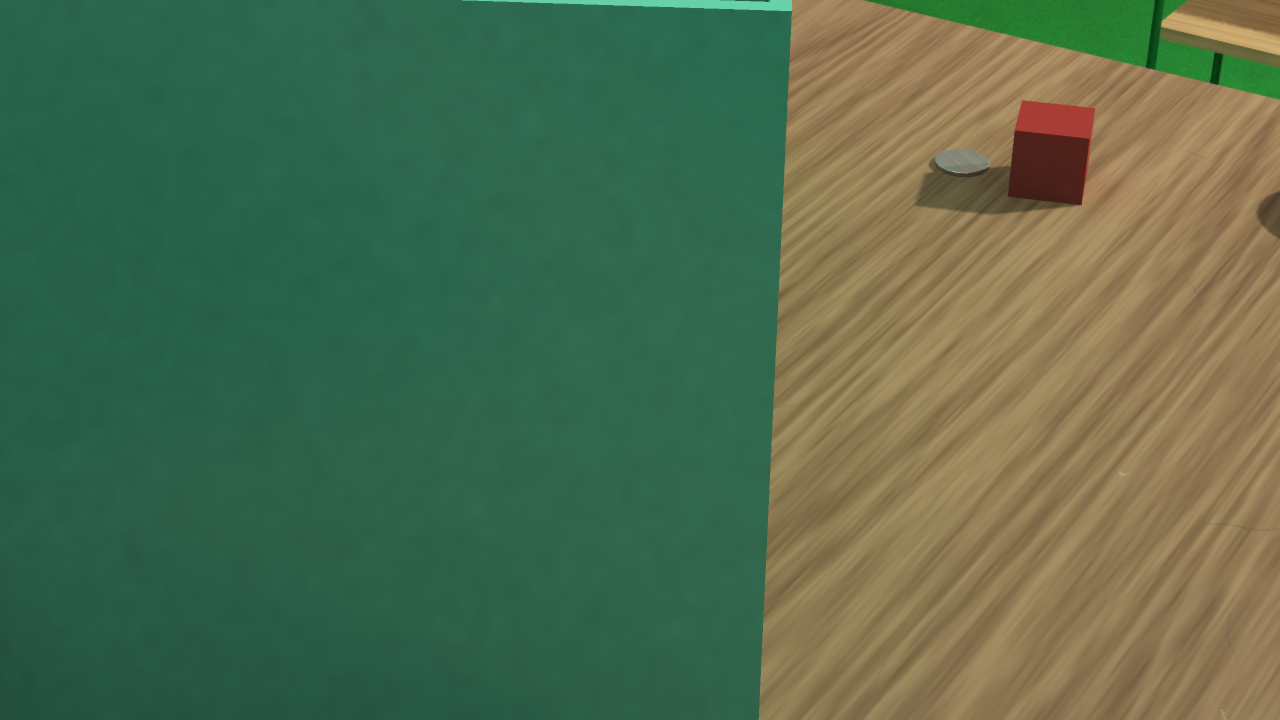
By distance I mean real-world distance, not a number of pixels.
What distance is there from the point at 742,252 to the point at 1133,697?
0.203 meters

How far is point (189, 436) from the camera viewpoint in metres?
0.551

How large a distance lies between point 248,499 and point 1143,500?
0.982 ft

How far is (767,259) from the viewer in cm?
51.6

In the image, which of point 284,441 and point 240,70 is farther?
point 284,441

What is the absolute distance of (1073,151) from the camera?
0.880 metres

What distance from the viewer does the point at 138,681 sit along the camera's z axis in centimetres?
59.2

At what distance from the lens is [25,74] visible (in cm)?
50.4

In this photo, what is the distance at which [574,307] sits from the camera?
526 millimetres

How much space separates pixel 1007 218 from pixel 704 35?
412mm

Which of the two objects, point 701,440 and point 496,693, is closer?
point 701,440

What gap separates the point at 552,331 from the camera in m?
0.530

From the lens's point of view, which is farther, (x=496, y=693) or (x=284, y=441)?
(x=496, y=693)

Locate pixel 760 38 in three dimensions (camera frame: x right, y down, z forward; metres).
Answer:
(0.026, -0.069, 0.489)

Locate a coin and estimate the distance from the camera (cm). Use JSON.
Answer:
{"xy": [962, 163], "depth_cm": 91.7}

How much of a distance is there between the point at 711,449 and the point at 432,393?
6.8 cm

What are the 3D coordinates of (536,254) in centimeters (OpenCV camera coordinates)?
(-2.4, -2.4, 51.9)

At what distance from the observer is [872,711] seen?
0.628 meters
